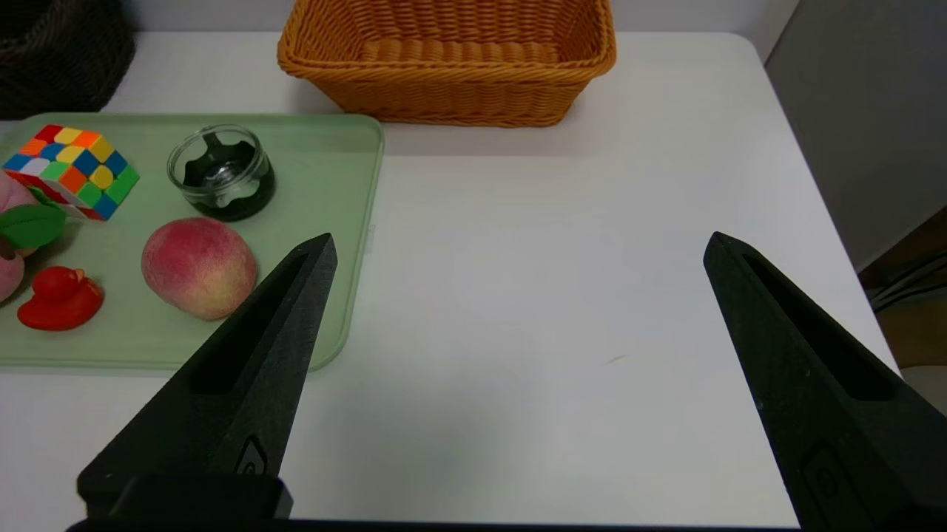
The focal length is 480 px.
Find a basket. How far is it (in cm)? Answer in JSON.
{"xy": [484, 43], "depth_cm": 54.2}
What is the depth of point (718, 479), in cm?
30.3
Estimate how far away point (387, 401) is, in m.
0.335
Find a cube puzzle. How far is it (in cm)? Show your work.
Location: (67, 163)
Edges: (52, 200), (96, 133)
Apparent span = √((96 − 52)² + (200 − 133)²) = 80 px
Real span ≈ 6.7 cm
Depth = focal length × real span / apparent span = 480 × 6.7 / 80 = 40.2 cm
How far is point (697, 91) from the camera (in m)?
0.504
